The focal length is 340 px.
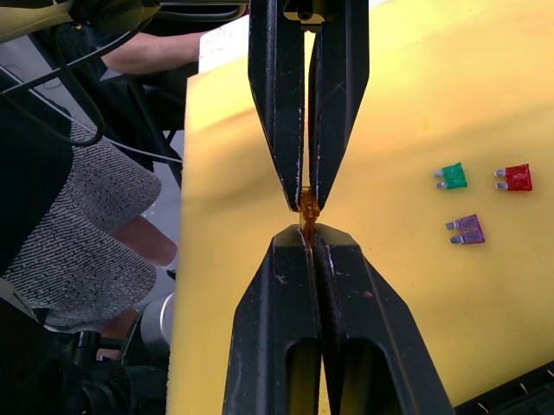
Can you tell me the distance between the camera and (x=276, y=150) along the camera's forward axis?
3.57 inches

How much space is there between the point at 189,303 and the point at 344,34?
0.727 feet

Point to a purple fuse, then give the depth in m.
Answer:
(466, 230), 0.207 m

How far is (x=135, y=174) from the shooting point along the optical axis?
28.28 inches

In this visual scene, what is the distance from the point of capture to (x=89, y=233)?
54.7 centimetres

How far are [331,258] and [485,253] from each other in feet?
0.58

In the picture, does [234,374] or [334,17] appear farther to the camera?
[334,17]

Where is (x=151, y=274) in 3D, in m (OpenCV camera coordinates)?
(-0.246, 0.136, 0.663)

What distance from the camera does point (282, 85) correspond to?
0.09 metres

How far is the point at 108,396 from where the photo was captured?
0.32 m

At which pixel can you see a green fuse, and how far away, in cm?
(452, 175), 23.1 cm

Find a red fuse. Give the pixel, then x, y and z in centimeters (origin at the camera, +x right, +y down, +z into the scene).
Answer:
[517,177], at (15.4, -1.8, 21.5)

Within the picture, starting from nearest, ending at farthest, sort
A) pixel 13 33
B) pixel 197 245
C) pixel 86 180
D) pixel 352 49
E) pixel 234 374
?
pixel 234 374
pixel 352 49
pixel 13 33
pixel 197 245
pixel 86 180

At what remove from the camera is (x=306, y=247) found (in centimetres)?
7.6

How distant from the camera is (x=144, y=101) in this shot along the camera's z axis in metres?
0.84

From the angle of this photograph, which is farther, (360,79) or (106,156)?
(106,156)

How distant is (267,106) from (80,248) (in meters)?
0.55

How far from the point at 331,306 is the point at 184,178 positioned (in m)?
0.30

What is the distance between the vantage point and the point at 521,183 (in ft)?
0.70

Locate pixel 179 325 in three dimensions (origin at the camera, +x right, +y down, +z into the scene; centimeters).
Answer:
(-7.3, 8.9, 25.0)
